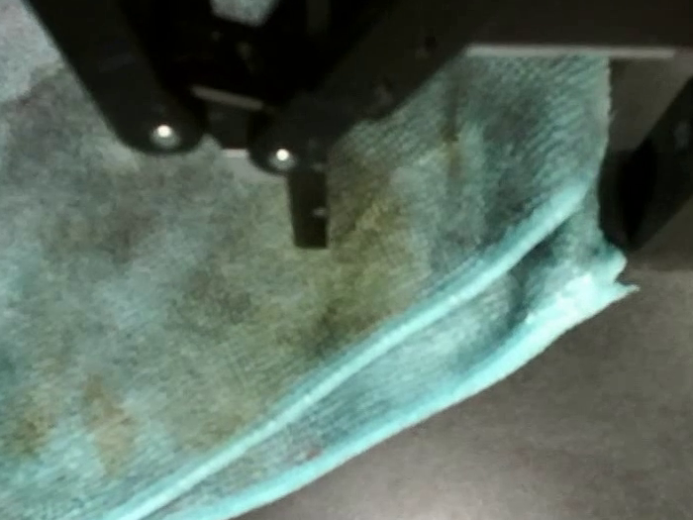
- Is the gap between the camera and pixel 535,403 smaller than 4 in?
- No.
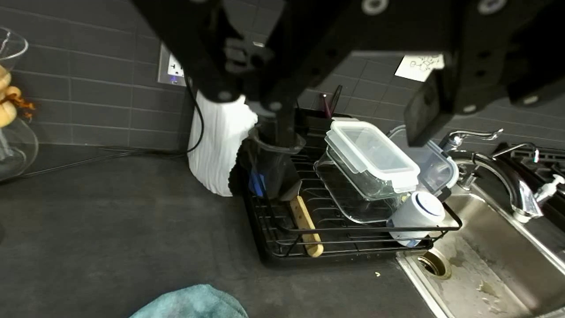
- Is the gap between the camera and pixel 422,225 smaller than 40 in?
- Yes.
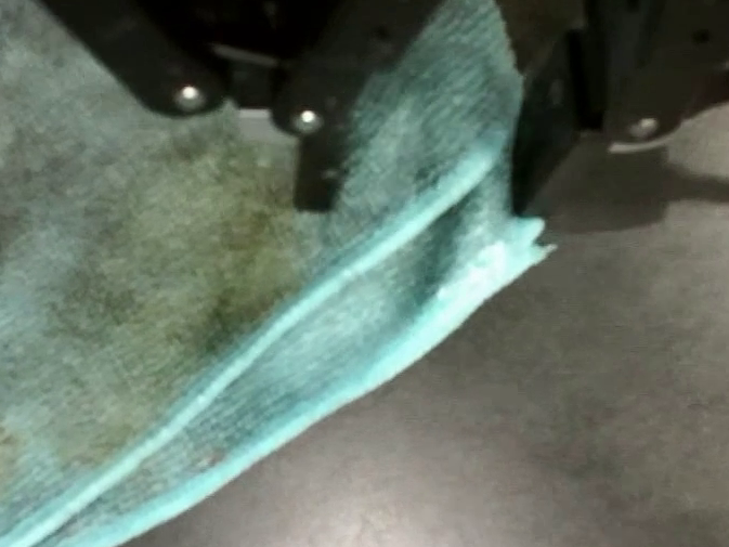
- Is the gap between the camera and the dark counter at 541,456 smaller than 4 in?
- No.
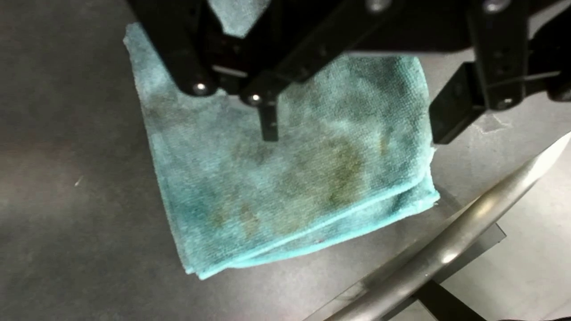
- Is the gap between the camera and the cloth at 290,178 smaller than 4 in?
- No.
